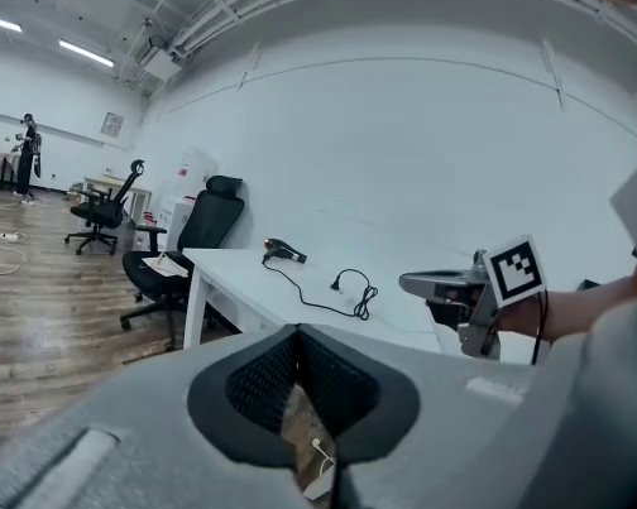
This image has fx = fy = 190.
* **lens-to-pixel (238, 167) distance (inches):** 52.6
* **which farther pixel (271, 268) vs pixel (321, 163):** pixel (321, 163)
* **depth of pixel (262, 85) (inches):** 48.8
* **pixel (271, 268) / pixel (171, 306) distance (inches):** 36.8
